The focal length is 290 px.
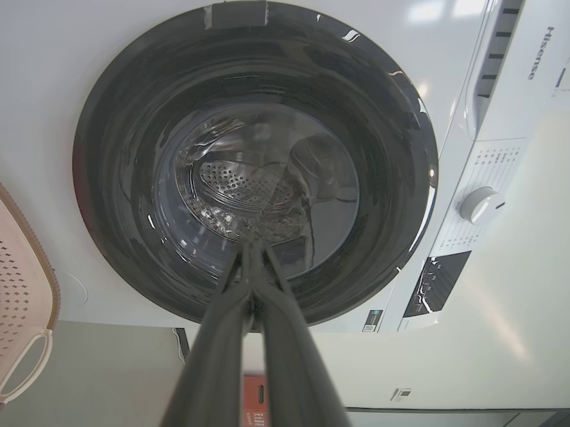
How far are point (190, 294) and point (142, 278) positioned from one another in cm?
9.4

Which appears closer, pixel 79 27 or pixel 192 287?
pixel 79 27

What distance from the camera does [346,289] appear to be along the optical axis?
536 millimetres

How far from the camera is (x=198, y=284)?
1.772 ft

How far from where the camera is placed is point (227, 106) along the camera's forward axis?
15.48 inches

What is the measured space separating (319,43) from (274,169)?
20.1 cm

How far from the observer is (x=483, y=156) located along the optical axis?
423 millimetres

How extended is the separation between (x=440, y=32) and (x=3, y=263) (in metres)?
0.656

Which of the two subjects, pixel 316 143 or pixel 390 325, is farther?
pixel 390 325

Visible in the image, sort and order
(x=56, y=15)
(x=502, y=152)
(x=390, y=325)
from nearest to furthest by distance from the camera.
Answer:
(x=56, y=15) → (x=502, y=152) → (x=390, y=325)

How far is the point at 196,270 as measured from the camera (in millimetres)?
538

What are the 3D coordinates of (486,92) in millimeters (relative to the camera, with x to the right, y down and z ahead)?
(240, -145, 373)

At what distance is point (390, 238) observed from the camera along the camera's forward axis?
0.481 m

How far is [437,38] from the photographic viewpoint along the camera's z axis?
33.8 centimetres

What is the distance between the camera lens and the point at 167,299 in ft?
1.745

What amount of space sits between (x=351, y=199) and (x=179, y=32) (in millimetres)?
333

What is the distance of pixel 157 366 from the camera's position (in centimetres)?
116.7

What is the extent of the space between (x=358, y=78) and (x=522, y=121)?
0.748 ft

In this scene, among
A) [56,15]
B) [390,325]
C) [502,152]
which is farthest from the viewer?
[390,325]

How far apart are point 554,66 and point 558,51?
16 mm

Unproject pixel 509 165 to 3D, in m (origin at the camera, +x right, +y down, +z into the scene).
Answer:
(0.311, -0.066, 0.435)

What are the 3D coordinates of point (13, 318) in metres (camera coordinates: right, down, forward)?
(-0.428, 0.166, 0.403)

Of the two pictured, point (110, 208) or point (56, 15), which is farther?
point (110, 208)
